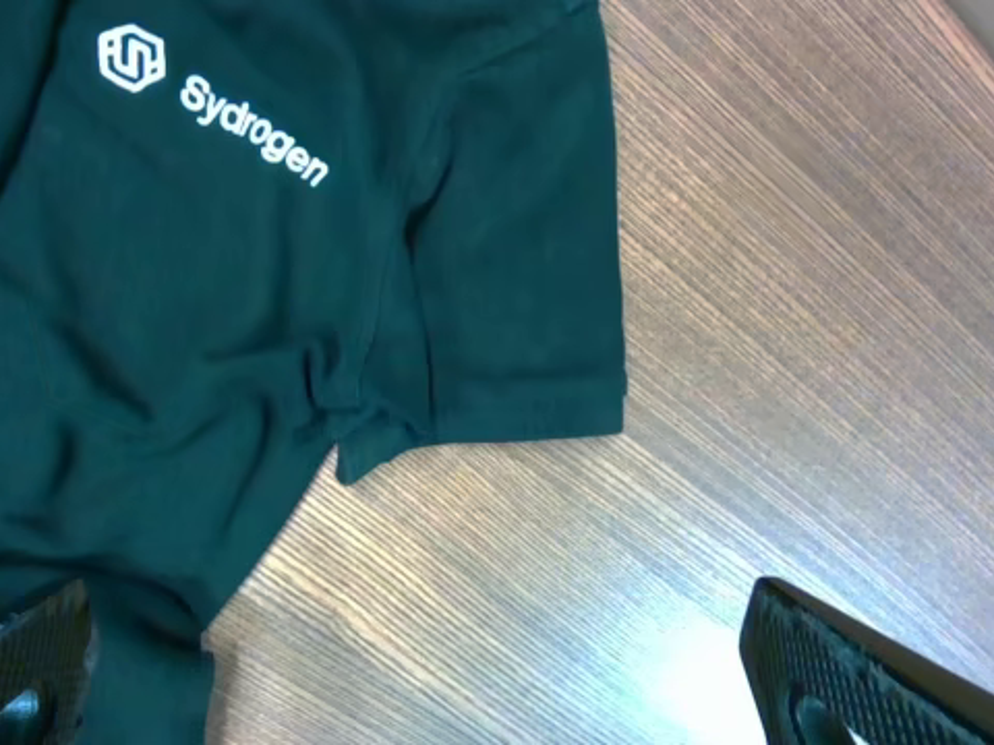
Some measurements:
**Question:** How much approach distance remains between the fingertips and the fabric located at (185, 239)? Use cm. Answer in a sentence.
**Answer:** To be level with the fabric located at (185, 239), the gripper must still advance 16.8 centimeters.

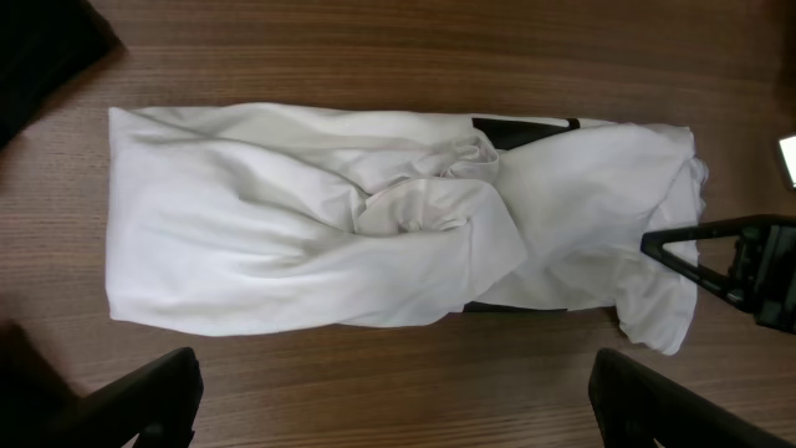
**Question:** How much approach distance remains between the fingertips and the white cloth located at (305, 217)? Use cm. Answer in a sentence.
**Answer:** To be level with the white cloth located at (305, 217), the gripper must still advance 15.1 centimeters.

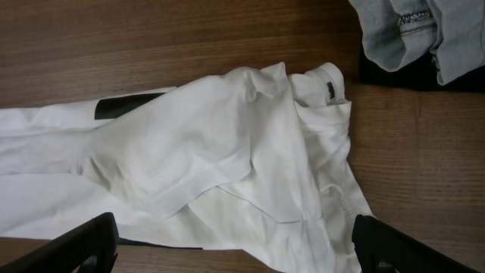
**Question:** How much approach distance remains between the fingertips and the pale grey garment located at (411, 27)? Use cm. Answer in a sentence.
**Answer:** To be level with the pale grey garment located at (411, 27), the gripper must still advance 9.1 centimeters.

